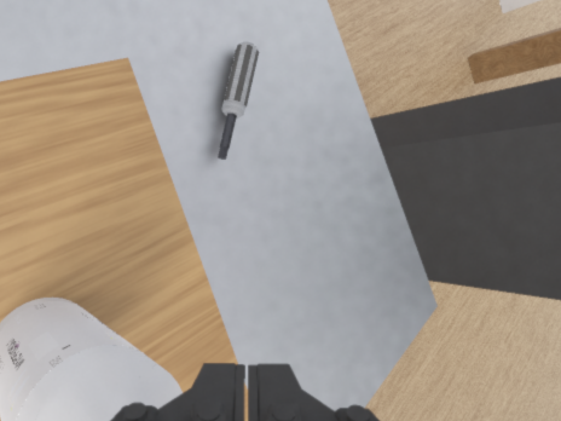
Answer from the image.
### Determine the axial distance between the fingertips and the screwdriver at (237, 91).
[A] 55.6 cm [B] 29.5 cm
[B]

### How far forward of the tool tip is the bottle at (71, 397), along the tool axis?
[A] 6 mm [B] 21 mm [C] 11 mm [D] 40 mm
[D]

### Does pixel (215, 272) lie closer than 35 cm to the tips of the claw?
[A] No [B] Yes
[B]

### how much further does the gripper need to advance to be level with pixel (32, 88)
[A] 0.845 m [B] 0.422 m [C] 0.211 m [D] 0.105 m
[C]

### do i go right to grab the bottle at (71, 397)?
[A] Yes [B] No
[B]

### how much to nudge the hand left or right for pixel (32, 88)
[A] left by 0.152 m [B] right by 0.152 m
[A]

